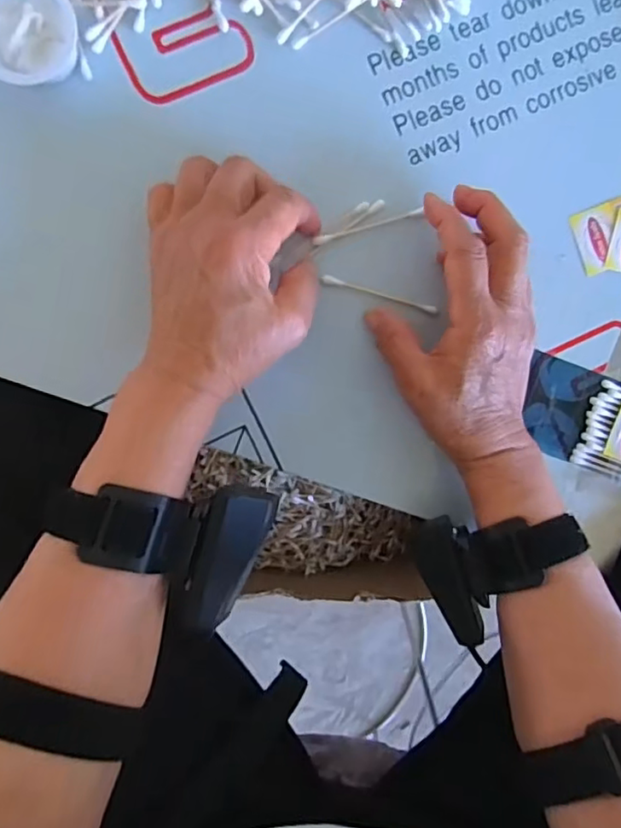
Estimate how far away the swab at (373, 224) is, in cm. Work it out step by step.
Edge pixels: (311, 240), (422, 208)
Physical span ≈ 7.0 cm
Span in pixels = √((422 − 311)² + (240 − 208)²) = 116 px
Focal length ≈ 580 px
Depth = focal length × physical span / span in pixels = 580 × 7.0 / 116 = 35.0 cm
